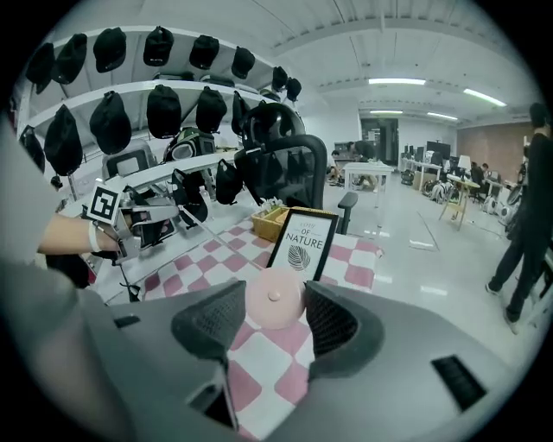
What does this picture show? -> A gripper holds a small round pink object above a table with a checkered cloth, in a large bright room with rows of black caps on racks and people in the background.
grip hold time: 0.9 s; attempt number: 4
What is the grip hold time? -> 0.9 s
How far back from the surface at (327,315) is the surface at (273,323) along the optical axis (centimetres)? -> around 2.4 centimetres
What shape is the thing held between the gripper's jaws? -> Round, like a disc
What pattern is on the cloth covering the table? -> It has a pink and white checkered pattern.
